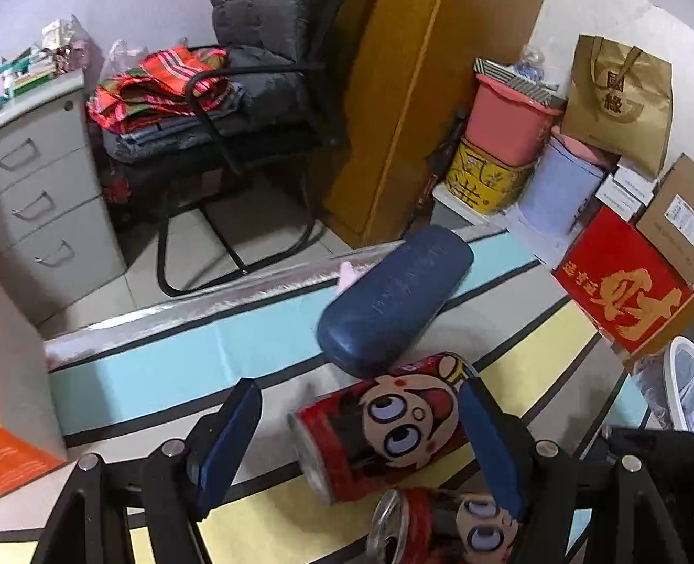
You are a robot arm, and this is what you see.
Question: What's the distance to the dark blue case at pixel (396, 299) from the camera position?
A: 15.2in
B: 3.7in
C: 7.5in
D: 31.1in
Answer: C

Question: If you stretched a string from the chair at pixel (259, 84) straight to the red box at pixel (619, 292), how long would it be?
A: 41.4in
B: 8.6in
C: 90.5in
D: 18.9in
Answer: A

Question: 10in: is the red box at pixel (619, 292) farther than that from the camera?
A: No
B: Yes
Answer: B

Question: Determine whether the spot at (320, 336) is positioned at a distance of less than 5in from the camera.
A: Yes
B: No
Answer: B

